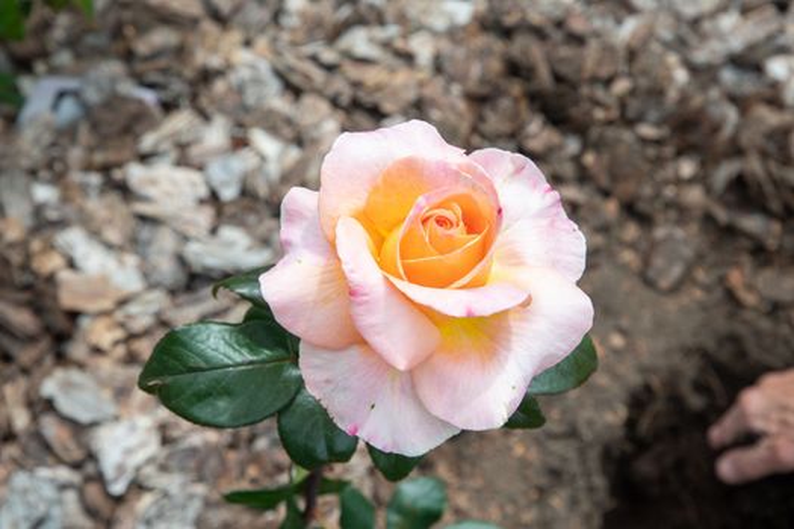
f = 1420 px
> Guess how far the rose near (427, 284) is from the lens. (in metres) Just the number.
0.410
> Measure the straight-line distance from the rose petal near (502, 354) to the green leaf near (223, 372). (in metres) Just the number.
0.105
> how far the rose near (427, 284) from the rose stem near (312, 493)
(in metres) Just the number.
0.179
> Estimate depth: the rose stem. (in metres) Just the number.
0.562
> Going by depth from the camera, is the rose petal near (502, 354) the nearer one relative to the surface at (12, 186)?
yes
> How far off is the green leaf near (223, 372) from whoever took this picture (metres)? Just the number.
0.473
> Distance from camera: which is greater, the surface at (136, 157) or the surface at (362, 189)?
surface at (136, 157)
